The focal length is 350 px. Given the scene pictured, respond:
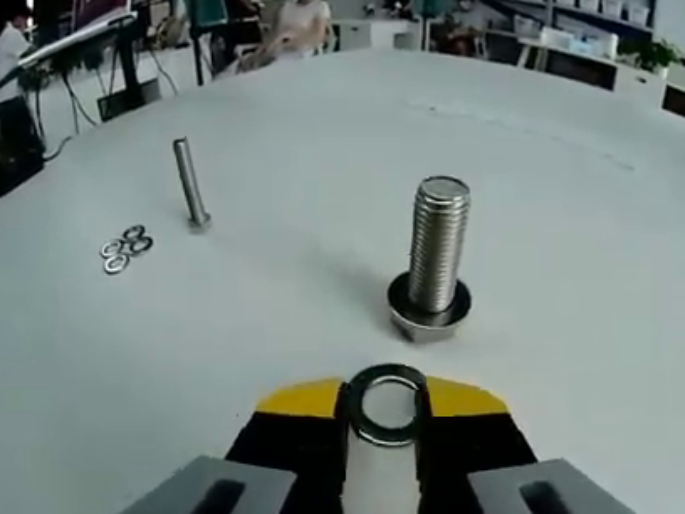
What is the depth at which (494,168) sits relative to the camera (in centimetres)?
29.7

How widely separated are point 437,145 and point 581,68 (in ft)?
8.915

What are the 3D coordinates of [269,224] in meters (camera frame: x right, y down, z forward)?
(-0.048, -0.021, 0.231)

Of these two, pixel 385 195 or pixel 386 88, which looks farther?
pixel 386 88

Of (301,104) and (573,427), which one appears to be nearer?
(573,427)

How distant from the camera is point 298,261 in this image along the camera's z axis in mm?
201

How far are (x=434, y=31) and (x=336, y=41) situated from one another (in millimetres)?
1148

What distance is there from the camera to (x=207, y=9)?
1.429 m

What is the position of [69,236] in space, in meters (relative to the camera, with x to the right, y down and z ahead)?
(-0.220, -0.010, 0.222)

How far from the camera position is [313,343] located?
0.156 m

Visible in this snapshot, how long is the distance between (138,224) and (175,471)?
0.187m

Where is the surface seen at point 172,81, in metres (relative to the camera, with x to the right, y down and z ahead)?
(-1.054, -1.026, 1.769)

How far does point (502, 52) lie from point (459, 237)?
410.9cm

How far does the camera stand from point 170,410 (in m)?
0.125

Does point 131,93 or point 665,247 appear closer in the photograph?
point 665,247

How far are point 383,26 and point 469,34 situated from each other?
3.896 ft

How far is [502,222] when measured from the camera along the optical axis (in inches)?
8.96

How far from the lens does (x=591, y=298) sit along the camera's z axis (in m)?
0.165

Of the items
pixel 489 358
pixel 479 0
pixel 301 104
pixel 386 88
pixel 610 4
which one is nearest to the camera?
pixel 489 358

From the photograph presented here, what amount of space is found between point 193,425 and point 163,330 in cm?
5.7

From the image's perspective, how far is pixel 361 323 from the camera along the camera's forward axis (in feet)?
0.538

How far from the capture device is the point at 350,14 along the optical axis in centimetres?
399.7

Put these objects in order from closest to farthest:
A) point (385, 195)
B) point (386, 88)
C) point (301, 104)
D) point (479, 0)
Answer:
point (385, 195) → point (301, 104) → point (386, 88) → point (479, 0)
